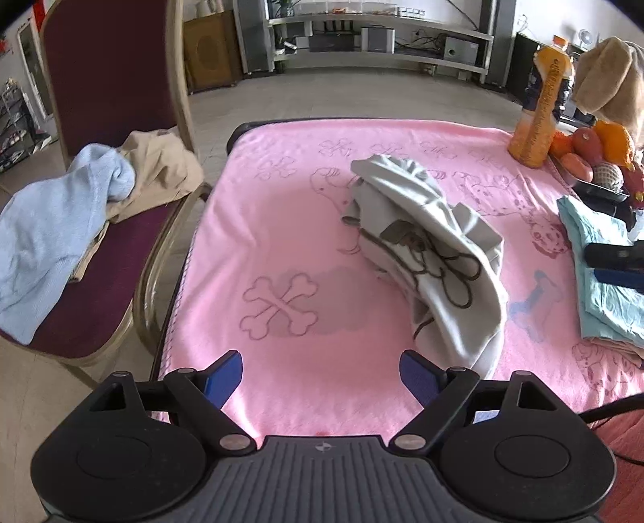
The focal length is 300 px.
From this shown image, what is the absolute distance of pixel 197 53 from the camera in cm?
149.4

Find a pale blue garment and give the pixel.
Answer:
(52, 229)

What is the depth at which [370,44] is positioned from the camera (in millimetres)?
1574

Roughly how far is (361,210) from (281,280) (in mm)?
119

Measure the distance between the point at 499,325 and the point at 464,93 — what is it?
7.033 ft

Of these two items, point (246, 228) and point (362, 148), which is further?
point (362, 148)

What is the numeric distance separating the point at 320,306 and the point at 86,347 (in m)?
0.279

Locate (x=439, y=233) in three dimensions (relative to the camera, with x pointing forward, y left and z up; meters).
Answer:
(0.255, -0.105, 0.046)

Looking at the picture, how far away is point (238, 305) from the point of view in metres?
0.315

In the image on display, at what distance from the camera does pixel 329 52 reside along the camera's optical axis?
5.468 ft

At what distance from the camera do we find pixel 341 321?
0.975 ft

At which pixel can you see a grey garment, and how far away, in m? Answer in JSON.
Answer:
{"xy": [427, 241], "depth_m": 0.276}

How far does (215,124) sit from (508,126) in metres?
1.703

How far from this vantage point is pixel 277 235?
14.49 inches

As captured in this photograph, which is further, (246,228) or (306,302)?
(246,228)

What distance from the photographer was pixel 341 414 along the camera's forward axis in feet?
0.800

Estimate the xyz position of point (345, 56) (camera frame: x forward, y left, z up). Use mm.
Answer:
(1691, -150, 1644)

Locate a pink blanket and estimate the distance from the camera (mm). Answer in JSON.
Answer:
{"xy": [290, 209], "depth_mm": 395}

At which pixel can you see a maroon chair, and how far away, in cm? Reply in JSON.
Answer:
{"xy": [113, 101], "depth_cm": 37.0}

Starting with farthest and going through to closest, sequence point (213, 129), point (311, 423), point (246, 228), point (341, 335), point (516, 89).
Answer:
point (516, 89) > point (213, 129) > point (246, 228) > point (341, 335) > point (311, 423)

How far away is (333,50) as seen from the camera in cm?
168.6
